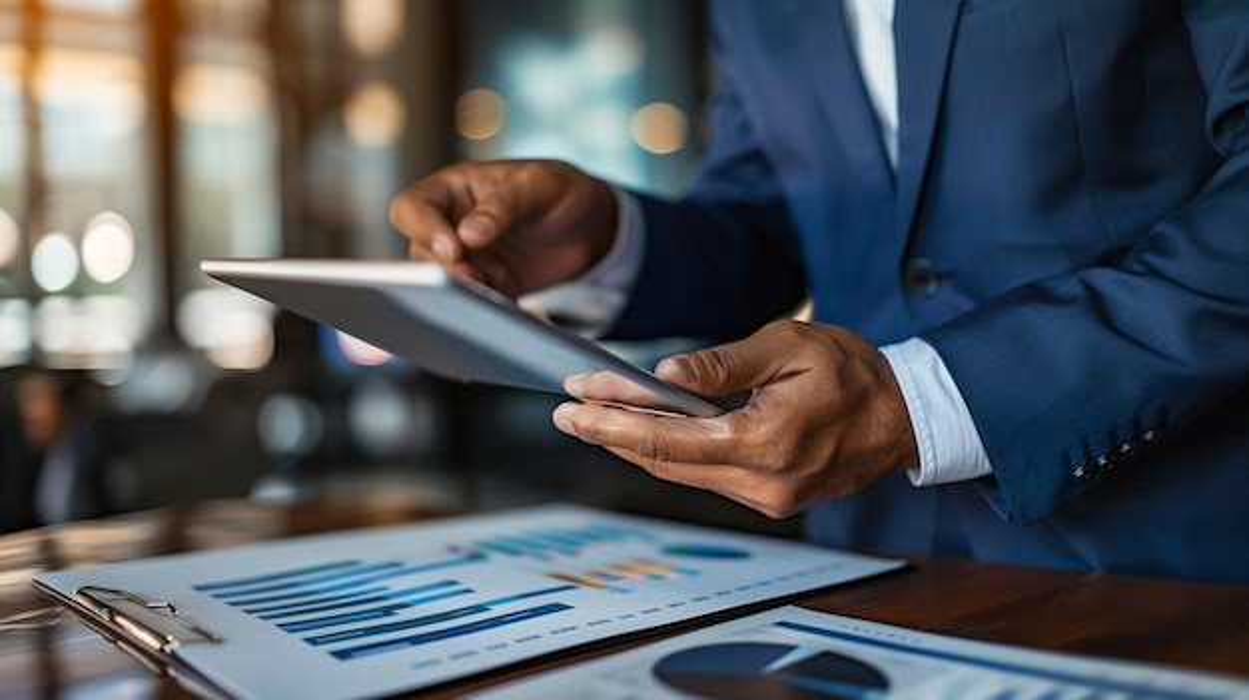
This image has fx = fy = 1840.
The tablet seen at [439, 324] and the spot at [1052, 120]: which is further from the camera? Answer in a sentence. Seen from the camera, of the tablet seen at [439, 324] and the spot at [1052, 120] the further one is the spot at [1052, 120].
What's the length of the vector from the tablet seen at [439, 324] to the spot at [1078, 465]? Answer in a sentence. The vector from the tablet seen at [439, 324] to the spot at [1078, 465] has a length of 307 millimeters.
From the camera, how far is the spot at [1078, 465]? Answer in a sentence. The depth of the spot at [1078, 465] is 859 millimeters.
Estimate the camera's range to the spot at [1098, 196]. Answer in a sentence. The camera is separated from the spot at [1098, 196] by 971 millimeters.
What's the distance to the spot at [1012, 180] from the camera position? Answer in a sentence. Along the camera's viewing axis, the spot at [1012, 180] is 983 millimeters out.
